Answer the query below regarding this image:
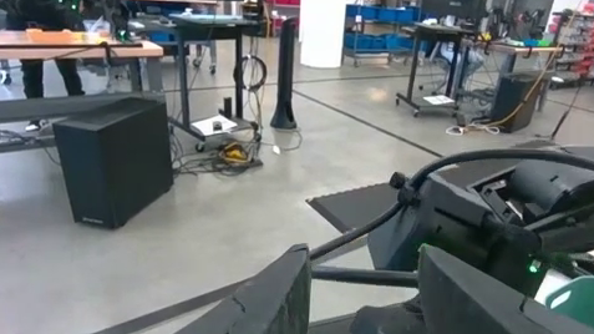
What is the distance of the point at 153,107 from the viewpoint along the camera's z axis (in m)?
2.437

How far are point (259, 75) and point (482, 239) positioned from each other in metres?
3.665

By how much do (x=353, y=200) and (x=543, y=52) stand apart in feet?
11.656

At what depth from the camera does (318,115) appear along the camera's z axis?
428.7 centimetres

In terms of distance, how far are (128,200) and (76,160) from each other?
13.68 inches

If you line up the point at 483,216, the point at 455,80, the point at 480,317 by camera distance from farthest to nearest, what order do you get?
the point at 455,80
the point at 483,216
the point at 480,317

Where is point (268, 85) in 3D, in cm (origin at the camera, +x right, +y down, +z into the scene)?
(-29.3, -86.2, 439.2)

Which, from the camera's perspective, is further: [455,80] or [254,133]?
[455,80]

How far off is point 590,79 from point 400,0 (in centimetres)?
299.2

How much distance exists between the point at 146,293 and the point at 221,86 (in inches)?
129.20

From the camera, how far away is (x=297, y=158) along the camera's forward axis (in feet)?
10.740

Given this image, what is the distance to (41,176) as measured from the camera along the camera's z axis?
2829 mm

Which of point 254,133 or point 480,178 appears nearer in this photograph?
point 480,178

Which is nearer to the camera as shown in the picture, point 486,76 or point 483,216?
point 483,216

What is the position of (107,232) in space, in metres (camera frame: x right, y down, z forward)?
(-1.024, 0.358, 2.256)

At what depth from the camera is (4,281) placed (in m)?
1.861

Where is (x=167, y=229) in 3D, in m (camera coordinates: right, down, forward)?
(-0.716, 0.353, 2.291)

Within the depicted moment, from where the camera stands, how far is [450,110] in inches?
176.03

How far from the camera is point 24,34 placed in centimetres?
249.4

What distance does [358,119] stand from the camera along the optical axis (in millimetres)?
4283

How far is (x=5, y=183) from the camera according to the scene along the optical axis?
2693mm

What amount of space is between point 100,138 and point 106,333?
931 mm

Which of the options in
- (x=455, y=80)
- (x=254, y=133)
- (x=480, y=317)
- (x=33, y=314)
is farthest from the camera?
(x=455, y=80)
